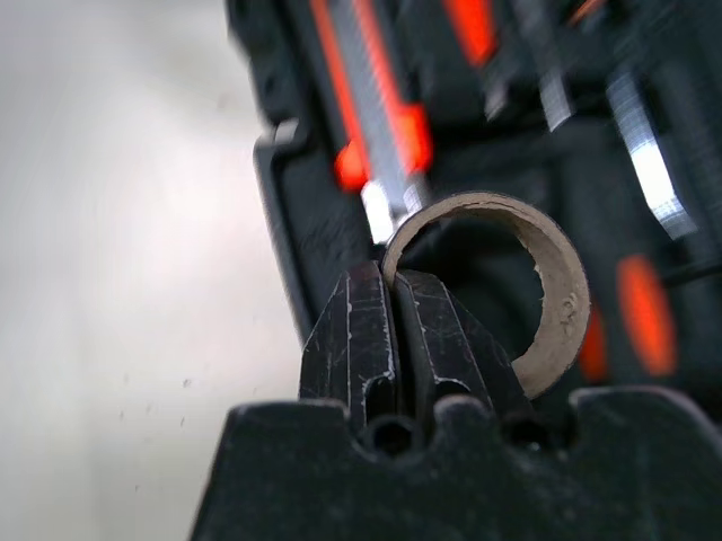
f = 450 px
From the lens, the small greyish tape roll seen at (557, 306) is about 11.3 cm away.
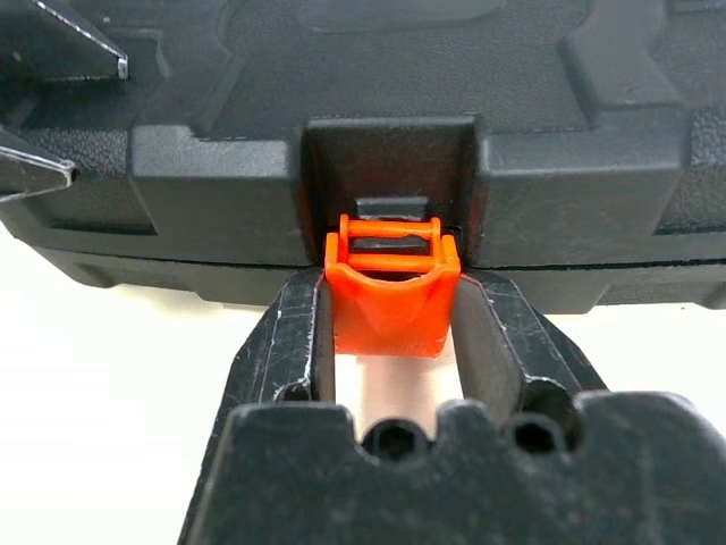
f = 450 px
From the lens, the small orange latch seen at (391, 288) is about 9.2 cm away.
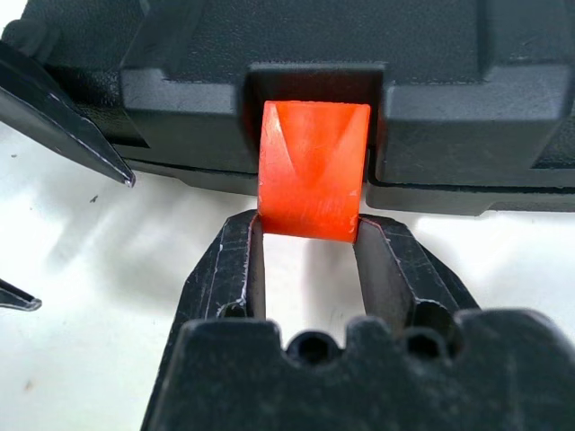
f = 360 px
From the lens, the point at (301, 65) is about 8.6 cm away.
